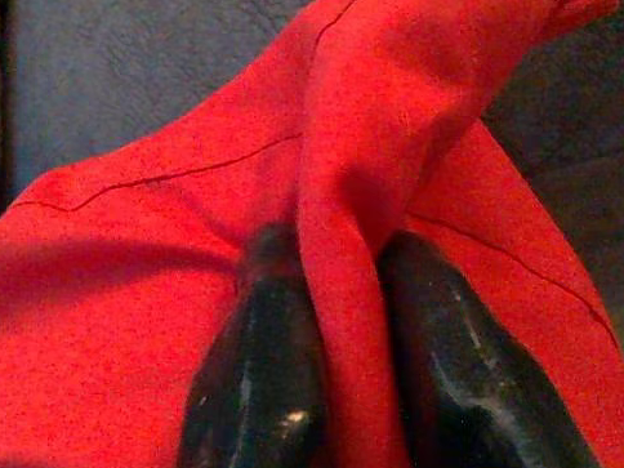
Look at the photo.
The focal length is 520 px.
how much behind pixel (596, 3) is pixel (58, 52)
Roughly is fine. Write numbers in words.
Nine centimetres.
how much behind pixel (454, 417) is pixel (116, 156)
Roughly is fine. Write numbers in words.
Seven centimetres.
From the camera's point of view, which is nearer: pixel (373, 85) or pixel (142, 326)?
Pixel (373, 85).
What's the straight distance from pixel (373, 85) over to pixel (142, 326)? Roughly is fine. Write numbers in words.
Six centimetres.
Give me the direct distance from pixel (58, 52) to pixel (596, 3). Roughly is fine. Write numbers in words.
Seventeen centimetres.
